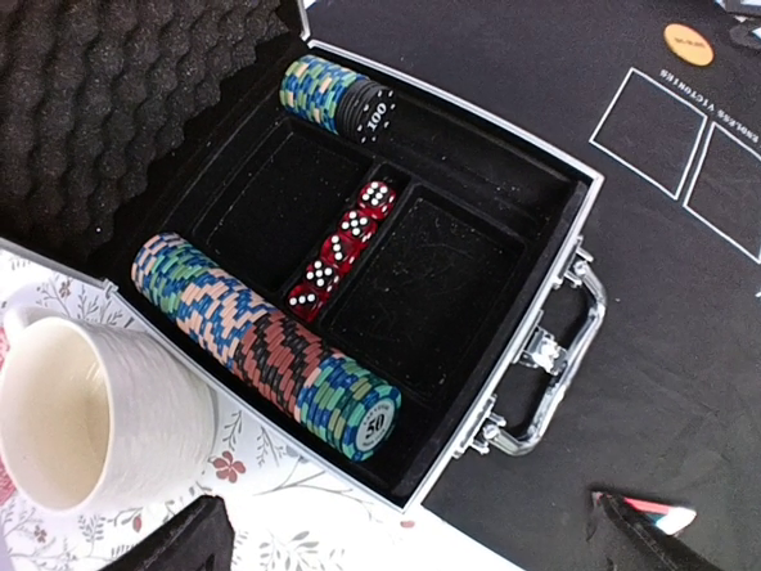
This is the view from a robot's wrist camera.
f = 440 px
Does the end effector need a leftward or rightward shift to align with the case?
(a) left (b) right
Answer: (b) right
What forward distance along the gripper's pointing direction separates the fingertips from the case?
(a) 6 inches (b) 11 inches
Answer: (a) 6 inches
